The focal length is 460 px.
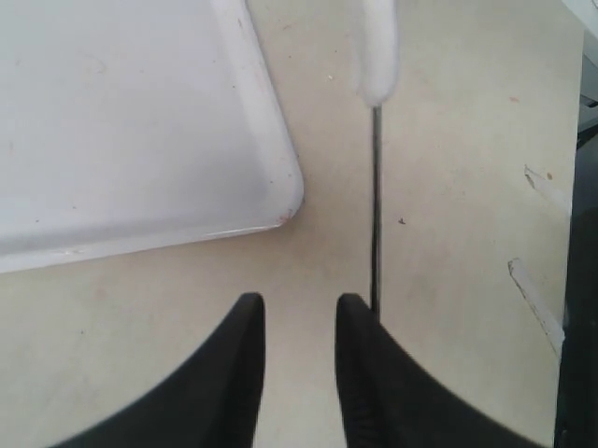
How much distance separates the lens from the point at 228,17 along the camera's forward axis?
294mm

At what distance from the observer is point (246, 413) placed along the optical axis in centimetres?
8.9

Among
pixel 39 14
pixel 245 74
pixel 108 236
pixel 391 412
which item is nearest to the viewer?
pixel 391 412

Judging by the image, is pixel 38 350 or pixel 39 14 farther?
pixel 39 14

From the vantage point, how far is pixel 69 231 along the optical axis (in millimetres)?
200

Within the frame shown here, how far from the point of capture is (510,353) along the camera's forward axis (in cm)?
30.2

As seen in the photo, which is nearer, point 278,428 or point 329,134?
point 278,428

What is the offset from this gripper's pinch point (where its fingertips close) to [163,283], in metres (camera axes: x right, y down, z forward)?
(-0.063, 0.005, 0.093)

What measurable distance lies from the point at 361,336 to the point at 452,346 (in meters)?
0.21

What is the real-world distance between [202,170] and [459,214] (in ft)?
0.62

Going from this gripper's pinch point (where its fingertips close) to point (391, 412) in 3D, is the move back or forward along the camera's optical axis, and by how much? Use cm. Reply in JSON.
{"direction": "back", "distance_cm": 5.2}

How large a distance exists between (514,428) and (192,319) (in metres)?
0.21

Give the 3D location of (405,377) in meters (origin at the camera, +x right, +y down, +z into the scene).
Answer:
(0.018, 0.030, 0.079)

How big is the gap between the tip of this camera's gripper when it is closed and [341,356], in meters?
0.02

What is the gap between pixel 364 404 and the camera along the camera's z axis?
8.2 centimetres

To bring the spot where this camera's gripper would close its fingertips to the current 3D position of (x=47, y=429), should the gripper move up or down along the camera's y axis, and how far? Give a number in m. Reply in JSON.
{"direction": "down", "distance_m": 0.052}

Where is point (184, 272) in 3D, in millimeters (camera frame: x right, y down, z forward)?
(-54, 33, 219)

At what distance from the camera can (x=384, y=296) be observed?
10.65 inches

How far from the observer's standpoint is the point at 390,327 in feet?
0.86

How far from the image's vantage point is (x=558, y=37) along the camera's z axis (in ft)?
1.76

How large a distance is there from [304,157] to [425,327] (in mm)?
126

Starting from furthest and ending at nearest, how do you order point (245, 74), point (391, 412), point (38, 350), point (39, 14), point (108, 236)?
point (245, 74)
point (39, 14)
point (108, 236)
point (38, 350)
point (391, 412)

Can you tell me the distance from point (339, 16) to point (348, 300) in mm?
297

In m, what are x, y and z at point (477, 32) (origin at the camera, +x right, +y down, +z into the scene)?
(0.175, -0.166, 0.451)

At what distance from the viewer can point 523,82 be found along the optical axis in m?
0.46

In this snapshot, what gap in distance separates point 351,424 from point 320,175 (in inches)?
7.79

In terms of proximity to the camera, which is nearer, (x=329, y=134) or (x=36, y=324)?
(x=36, y=324)
